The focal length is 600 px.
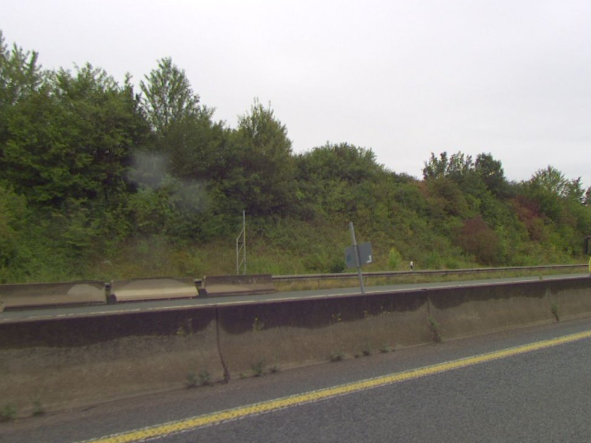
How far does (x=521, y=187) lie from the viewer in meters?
70.2

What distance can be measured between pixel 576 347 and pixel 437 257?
119 ft

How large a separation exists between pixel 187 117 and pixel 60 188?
8.79m

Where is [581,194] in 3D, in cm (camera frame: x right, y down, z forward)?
(3690, -325, 7906)

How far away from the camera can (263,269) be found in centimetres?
3384

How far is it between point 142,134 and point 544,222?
46745mm

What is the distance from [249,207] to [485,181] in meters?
30.5

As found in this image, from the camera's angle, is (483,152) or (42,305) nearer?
(42,305)

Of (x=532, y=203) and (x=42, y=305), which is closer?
(x=42, y=305)

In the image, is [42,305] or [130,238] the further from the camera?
[130,238]

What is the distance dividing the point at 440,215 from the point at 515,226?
38.4 feet

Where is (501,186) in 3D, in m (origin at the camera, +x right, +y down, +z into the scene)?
(22.31, -3.65, 65.95)

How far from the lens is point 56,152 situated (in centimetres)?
3049

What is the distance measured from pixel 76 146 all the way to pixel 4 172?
384cm

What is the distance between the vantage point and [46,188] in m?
31.8

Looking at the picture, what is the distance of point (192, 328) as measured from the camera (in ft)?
20.9

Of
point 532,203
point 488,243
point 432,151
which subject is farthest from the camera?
point 532,203

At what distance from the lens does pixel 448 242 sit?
167 ft

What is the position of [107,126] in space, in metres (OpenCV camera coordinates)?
(-10.70, -5.19, 33.86)

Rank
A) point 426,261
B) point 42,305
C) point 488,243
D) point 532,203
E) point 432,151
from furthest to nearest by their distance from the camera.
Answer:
point 532,203, point 432,151, point 488,243, point 426,261, point 42,305

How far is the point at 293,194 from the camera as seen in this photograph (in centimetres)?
4408

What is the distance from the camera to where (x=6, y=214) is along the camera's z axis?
2642 centimetres

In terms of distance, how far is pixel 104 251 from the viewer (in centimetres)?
3110
